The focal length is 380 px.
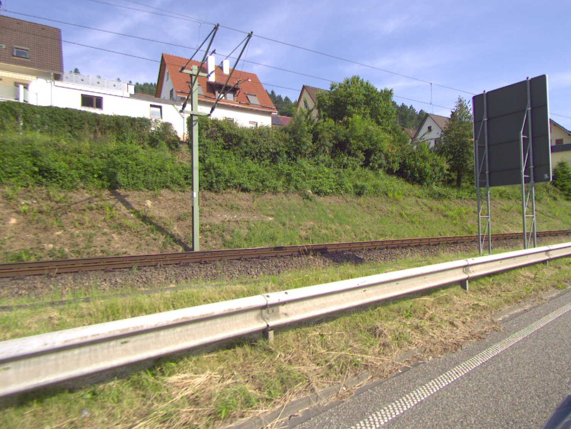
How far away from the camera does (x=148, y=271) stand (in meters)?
9.42

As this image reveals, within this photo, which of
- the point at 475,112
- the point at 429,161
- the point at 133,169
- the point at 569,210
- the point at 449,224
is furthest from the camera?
the point at 569,210

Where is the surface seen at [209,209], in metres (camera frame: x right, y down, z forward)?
(-3.86, -0.25, 19.24)

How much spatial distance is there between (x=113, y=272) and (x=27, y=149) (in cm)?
1238

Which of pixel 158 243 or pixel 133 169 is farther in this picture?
pixel 133 169

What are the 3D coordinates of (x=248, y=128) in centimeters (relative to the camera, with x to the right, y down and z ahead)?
(-239, -529, 2404)

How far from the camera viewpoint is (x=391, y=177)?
30160mm

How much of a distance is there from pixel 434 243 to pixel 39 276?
14352 mm

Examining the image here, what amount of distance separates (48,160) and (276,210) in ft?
37.2

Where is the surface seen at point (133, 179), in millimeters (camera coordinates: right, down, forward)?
(-7731, -1704, 19044)

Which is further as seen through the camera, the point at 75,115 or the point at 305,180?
the point at 305,180

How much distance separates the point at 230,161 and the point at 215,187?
2.62 m

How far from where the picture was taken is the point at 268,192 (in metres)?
22.7

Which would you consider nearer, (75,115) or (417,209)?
(75,115)

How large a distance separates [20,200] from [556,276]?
60.5 feet

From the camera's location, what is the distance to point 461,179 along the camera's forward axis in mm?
34029

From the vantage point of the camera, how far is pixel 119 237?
15.6 meters

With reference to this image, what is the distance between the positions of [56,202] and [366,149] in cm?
2173

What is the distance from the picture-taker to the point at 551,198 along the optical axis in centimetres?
3996

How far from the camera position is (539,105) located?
10.0 meters

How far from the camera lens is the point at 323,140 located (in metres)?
27.4

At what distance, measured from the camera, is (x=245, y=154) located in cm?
2407

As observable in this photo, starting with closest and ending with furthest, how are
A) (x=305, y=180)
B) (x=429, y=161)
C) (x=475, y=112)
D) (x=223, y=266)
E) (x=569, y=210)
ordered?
(x=223, y=266) < (x=475, y=112) < (x=305, y=180) < (x=429, y=161) < (x=569, y=210)
